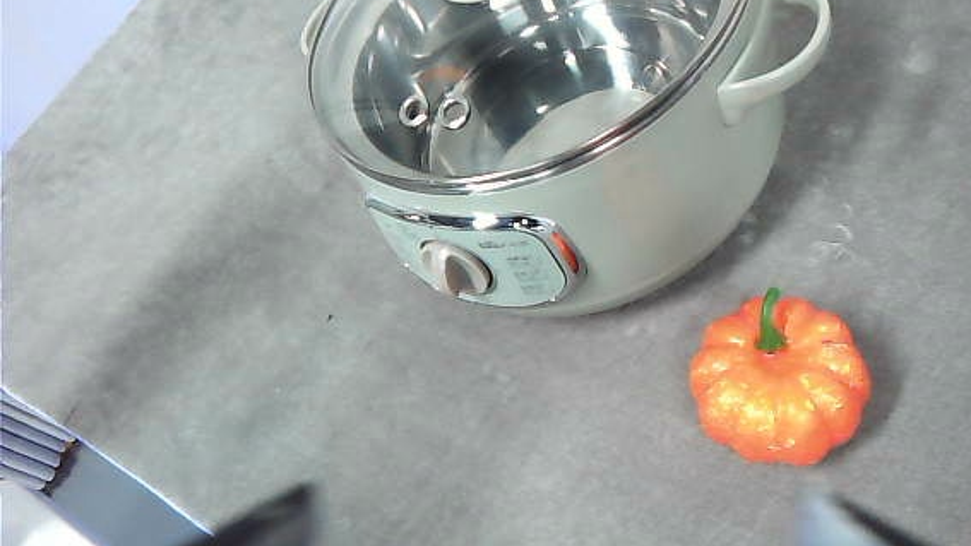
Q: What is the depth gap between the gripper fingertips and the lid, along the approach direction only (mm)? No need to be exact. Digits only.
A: 432
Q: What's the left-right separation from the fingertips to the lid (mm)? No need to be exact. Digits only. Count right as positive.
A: -20
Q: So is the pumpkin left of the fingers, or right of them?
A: right
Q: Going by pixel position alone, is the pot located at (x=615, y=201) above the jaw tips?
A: yes
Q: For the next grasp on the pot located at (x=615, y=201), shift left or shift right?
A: right
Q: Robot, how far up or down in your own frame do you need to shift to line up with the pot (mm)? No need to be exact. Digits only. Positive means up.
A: 8
